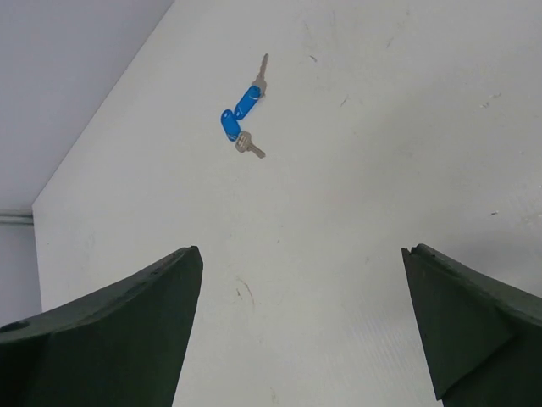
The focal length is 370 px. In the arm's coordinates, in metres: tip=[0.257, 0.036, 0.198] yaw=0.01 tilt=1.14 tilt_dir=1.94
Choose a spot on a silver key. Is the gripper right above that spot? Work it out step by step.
Silver key: pixel (242, 144)
Where the gripper would land: (445, 252)
Gap right in the picture ≈ -0.235 m
Gap up in the picture ≈ 0.135 m
Picture right, in the arm's axes = (cos(yaw), sin(yaw)) = (cos(0.01), sin(0.01)) = (1.000, 0.010)
Picture up, in the arm's axes = (-sin(yaw), cos(yaw)) = (-0.010, 1.000)
Move = gap right × picture right + gap up × picture up = -0.235 × (1.000, 0.010) + 0.135 × (-0.010, 1.000) = (-0.236, 0.133) m
Target = tip + move = (0.257, 0.036) + (-0.236, 0.133) = (0.021, 0.169) m
Length of the move = √((-0.236)² + 0.133²) = 0.271 m
Lined up (within 0.02 m)? 0.271 ≥ 0.02, so no
